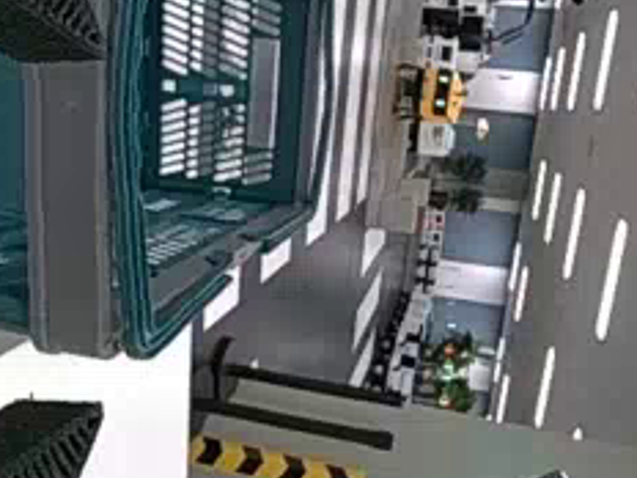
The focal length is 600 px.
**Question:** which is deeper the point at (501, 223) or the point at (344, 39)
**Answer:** The point at (501, 223)

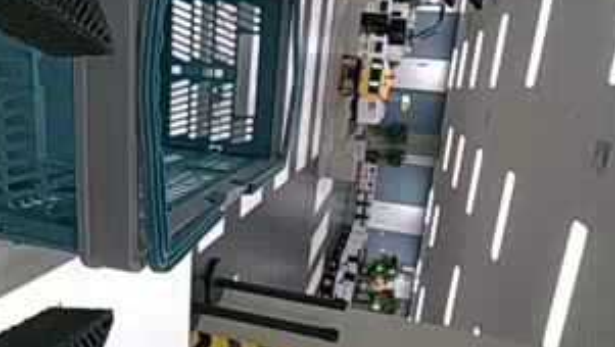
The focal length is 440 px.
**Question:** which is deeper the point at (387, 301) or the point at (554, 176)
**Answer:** The point at (387, 301)

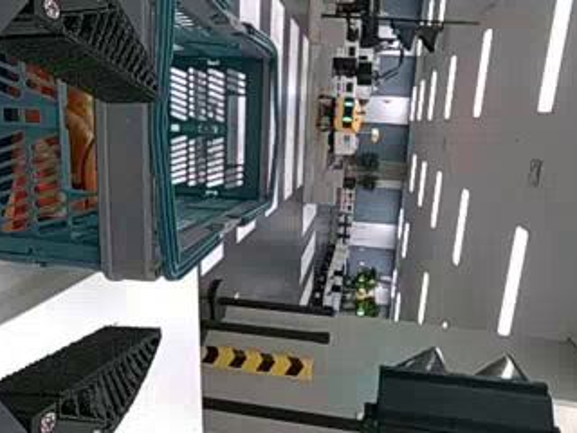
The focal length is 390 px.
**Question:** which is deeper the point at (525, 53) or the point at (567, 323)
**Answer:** The point at (525, 53)

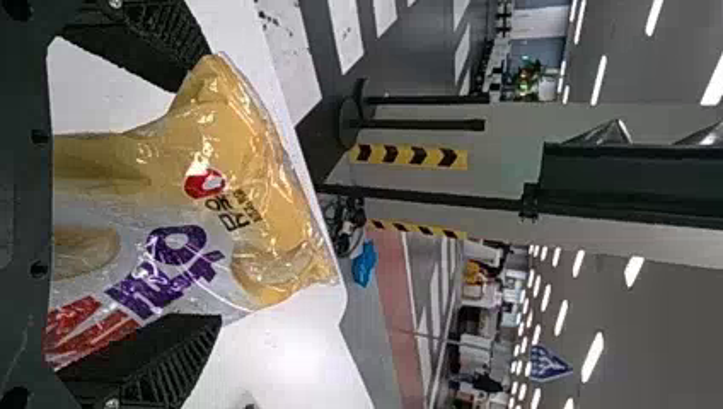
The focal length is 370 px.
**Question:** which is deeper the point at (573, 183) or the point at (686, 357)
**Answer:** The point at (686, 357)

